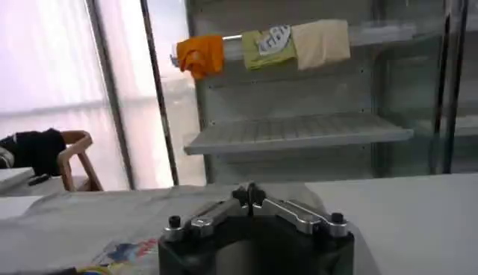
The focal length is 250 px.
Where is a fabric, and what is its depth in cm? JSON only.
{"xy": [321, 36], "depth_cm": 87.8}
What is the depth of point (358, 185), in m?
0.43
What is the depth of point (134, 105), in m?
1.69
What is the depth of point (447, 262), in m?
0.25
